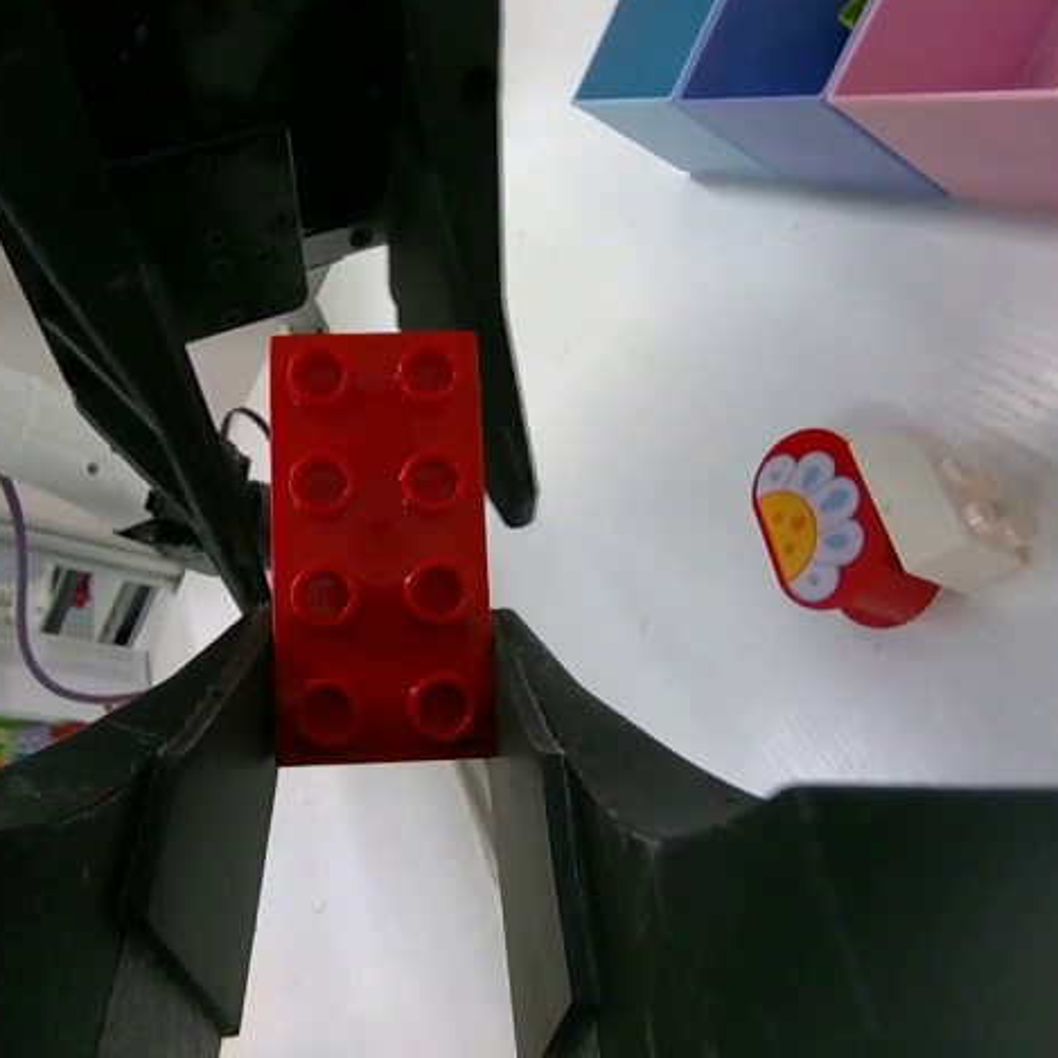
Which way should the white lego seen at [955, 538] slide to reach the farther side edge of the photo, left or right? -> left
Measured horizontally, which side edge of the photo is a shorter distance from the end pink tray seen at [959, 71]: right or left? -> right
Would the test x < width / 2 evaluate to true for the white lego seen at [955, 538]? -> no
